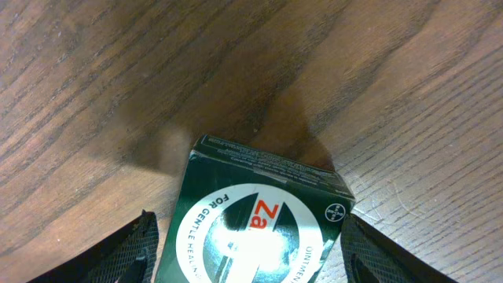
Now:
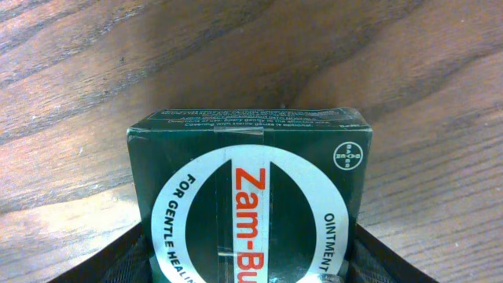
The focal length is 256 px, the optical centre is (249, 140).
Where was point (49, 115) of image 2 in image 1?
[87, 185]
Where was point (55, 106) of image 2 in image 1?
[89, 177]
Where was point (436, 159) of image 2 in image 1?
[391, 136]
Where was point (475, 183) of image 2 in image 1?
[430, 146]
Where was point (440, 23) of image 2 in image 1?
[353, 35]
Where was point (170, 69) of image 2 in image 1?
[163, 127]
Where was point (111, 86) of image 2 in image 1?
[125, 151]
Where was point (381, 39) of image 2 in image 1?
[313, 60]
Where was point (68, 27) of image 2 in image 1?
[84, 119]
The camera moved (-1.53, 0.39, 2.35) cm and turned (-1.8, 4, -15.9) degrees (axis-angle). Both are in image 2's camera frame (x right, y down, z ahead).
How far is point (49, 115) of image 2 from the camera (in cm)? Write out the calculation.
Match in image 1: (87, 185)
Lens distortion: small
With the camera's turn undone = (87, 185) rotated by (1.8, -4, 15.9) degrees = (56, 128)
Parallax in y = 128 - 115 = 13 px
Pixels from centre = 128 - 140 = -12 px
Depth = (focal length · move down - pixels from centre · move ahead) / parallax = (256 · 0.39 - (-12) · 2.35) / 13 = (99.84 - (-28.2)) / 13 = 128.04 / 13 = 9.8 cm
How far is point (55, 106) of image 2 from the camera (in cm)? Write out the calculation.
Match in image 1: (89, 177)
Lens distortion: small
With the camera's turn undone = (89, 177) rotated by (1.8, -4, 15.9) degrees = (60, 121)
Parallax in y = 121 - 106 = 15 px
Pixels from centre = 121 - 140 = -19 px
Depth = (focal length · move down - pixels from centre · move ahead) / parallax = (256 · 0.39 - (-19) · 2.35) / 15 = (99.84 - (-44.65)) / 15 = 144.49 / 15 = 9.6 cm
